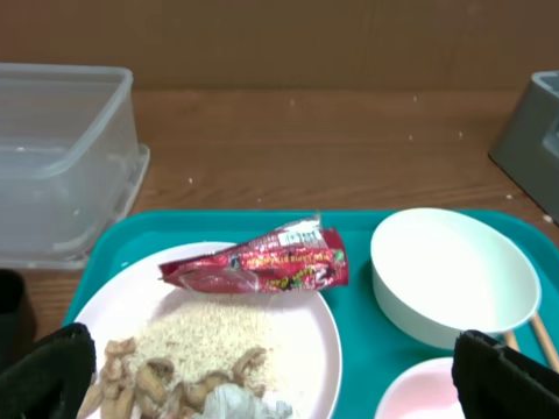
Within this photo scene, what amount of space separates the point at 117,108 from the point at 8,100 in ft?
0.609

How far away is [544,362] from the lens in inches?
10.80

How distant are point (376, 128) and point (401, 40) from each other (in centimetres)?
16.0

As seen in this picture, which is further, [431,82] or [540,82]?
[431,82]

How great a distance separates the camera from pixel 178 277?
10.69 inches

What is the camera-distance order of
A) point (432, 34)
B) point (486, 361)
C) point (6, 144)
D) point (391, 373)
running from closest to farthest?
point (486, 361) → point (391, 373) → point (6, 144) → point (432, 34)

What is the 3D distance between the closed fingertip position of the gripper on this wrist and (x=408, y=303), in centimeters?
18.0

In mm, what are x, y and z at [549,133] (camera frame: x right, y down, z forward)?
(285, -81, 400)

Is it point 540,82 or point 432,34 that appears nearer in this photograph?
point 540,82

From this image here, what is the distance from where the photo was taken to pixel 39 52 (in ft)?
1.779

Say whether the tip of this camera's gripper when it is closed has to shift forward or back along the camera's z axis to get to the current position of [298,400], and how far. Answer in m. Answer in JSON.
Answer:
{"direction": "forward", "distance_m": 0.146}

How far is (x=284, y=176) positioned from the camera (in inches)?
17.06

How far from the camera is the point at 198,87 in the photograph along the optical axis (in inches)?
23.37

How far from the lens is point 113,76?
38.0 cm

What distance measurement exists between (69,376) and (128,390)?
6.76 inches

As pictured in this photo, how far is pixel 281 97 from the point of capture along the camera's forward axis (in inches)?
22.90

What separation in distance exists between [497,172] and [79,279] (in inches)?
18.39

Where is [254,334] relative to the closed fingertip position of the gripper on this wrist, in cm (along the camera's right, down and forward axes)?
(-1.6, 5.5, 17.3)

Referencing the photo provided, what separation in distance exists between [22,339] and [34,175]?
113 mm

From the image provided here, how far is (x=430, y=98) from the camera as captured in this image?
1.981 ft

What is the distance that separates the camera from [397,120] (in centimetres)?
54.3

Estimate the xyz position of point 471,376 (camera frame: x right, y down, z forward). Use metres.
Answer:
(0.045, 0.039, 0.088)

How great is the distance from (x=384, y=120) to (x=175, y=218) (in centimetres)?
33.9

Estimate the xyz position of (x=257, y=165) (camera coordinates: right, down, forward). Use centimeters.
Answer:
(-2.5, -5.1, 44.5)

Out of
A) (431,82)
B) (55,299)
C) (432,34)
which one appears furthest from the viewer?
(431,82)

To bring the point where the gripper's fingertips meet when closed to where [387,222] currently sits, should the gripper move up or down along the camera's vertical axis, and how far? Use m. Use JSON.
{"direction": "up", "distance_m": 0.023}
